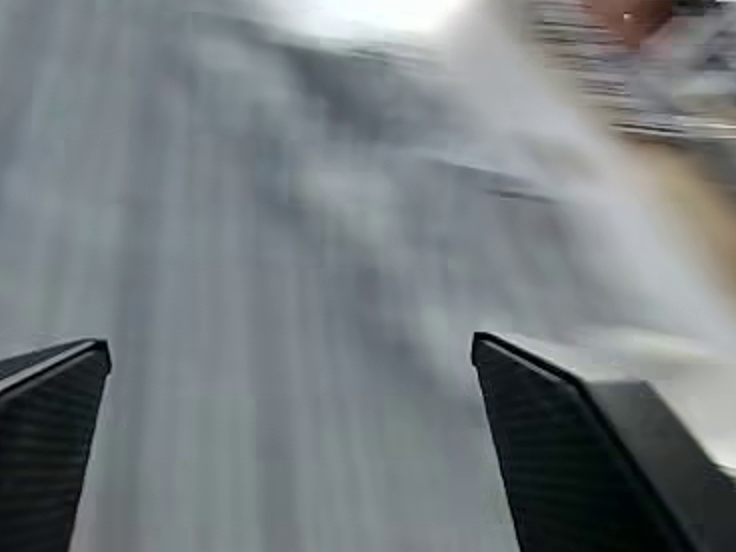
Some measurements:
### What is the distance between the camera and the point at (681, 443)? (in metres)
It's 0.067 m away.

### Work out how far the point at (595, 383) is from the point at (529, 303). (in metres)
approx 0.202 m

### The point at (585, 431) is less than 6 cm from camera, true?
no

